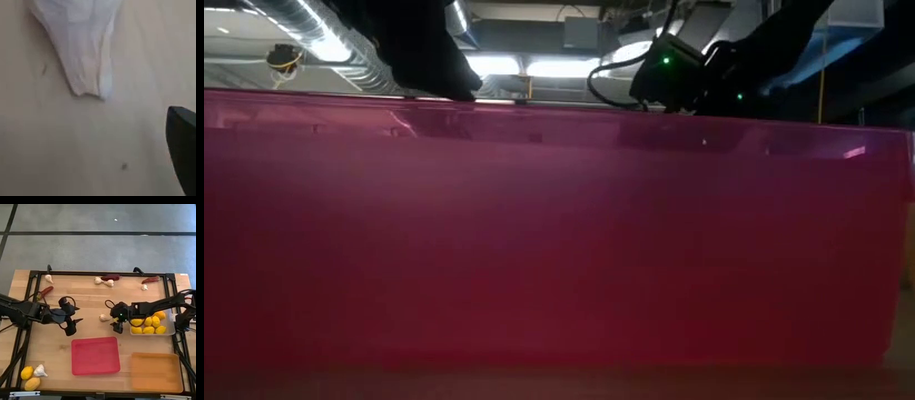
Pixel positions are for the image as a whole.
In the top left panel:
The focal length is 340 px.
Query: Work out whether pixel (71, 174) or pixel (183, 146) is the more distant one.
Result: Pixel (71, 174)
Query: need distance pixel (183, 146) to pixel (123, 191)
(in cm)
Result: Approximately 3.9 centimeters
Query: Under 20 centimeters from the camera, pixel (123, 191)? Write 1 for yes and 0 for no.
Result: 1
